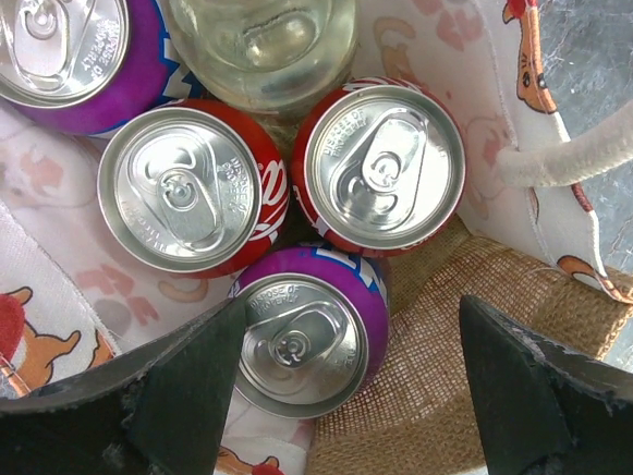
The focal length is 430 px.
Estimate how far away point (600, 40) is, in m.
0.245
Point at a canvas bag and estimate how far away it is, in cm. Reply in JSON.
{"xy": [455, 40], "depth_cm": 13.0}
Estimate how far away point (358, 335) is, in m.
0.147
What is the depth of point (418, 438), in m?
0.146
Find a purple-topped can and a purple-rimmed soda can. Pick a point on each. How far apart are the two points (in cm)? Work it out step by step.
Purple-topped can: pixel (316, 299), depth ≈ 14.5 cm
Purple-rimmed soda can: pixel (90, 59), depth ≈ 12.9 cm
Difference in the image plane ≈ 10.2 cm
Depth difference = 14.5 - 12.9 = 1.6 cm
Distance = √(difference in the image plane² + depth difference²) = √(10.2² + 1.6²) = 10.3 cm
